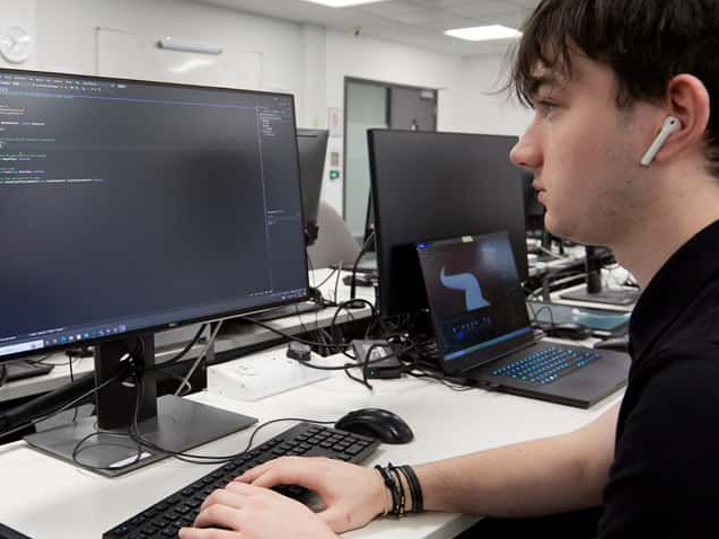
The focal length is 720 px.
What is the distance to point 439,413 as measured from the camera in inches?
50.8

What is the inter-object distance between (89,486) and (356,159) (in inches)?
281

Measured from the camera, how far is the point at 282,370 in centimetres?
144

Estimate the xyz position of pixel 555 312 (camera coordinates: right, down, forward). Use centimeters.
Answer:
(57, 13, 213)

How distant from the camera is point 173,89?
109cm

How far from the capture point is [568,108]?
2.59 feet

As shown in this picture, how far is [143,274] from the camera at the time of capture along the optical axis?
3.47ft

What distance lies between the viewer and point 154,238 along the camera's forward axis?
3.51ft

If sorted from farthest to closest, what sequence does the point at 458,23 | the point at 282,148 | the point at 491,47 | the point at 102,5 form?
the point at 491,47
the point at 458,23
the point at 102,5
the point at 282,148

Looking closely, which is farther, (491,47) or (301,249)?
(491,47)

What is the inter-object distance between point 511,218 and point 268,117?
838 mm

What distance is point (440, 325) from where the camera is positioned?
146 centimetres

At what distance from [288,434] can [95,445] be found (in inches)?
11.5

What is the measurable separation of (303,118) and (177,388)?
229 inches

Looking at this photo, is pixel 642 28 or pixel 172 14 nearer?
pixel 642 28

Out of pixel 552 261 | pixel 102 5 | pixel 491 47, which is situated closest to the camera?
pixel 552 261

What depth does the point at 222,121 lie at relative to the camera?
1.17m

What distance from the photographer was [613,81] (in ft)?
2.45

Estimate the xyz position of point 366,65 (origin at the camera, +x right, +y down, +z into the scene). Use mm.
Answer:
(68, -2162, 7728)

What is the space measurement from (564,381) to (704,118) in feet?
2.70

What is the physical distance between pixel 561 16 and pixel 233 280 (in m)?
0.65

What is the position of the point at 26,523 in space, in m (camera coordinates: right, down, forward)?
(-0.40, 0.31, 0.85)

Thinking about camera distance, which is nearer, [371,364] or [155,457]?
[155,457]
